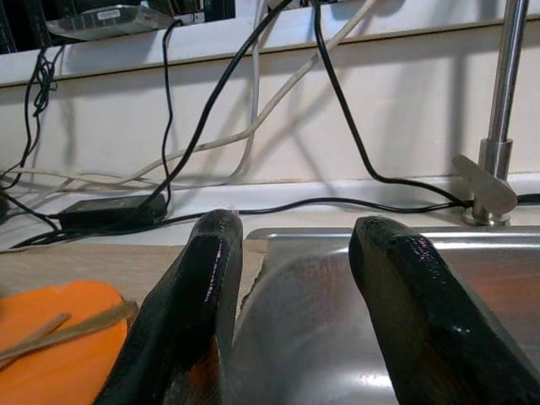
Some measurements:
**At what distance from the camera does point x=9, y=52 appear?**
I'd say 50.8 centimeters.

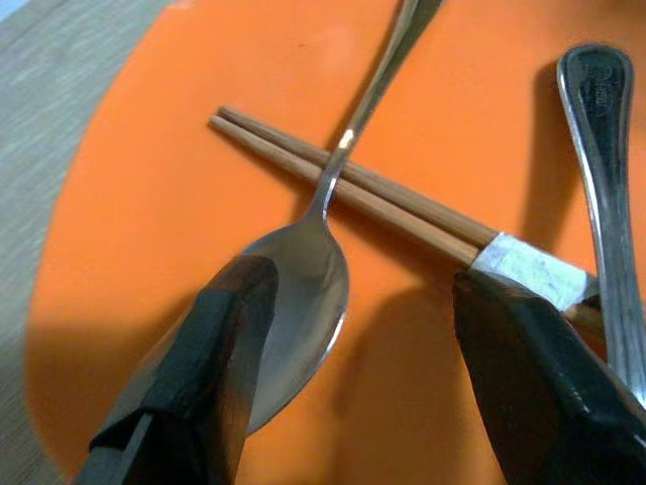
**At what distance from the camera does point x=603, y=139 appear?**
I'd say 11.3 centimeters.

